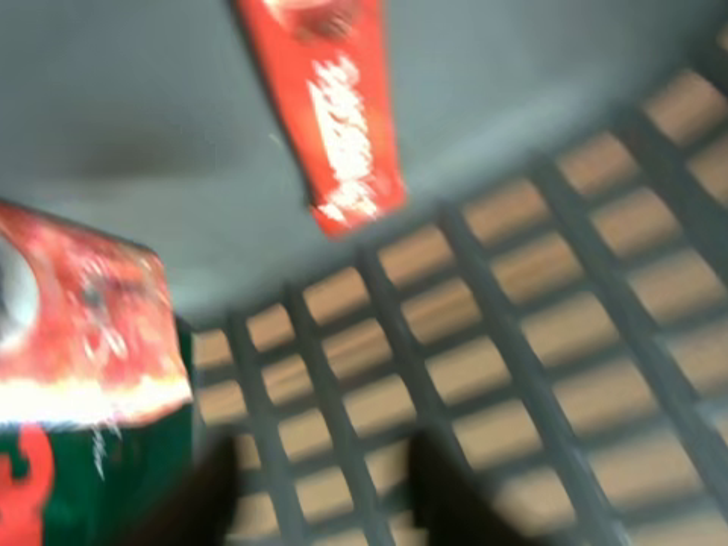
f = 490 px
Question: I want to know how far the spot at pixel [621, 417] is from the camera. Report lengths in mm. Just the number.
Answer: 153

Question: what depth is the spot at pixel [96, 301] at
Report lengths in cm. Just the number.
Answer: 13.0

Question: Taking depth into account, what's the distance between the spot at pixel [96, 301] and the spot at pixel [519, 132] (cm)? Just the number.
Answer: 14.2

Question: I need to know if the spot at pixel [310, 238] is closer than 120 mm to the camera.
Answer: No

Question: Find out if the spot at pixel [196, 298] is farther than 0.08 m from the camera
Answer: Yes

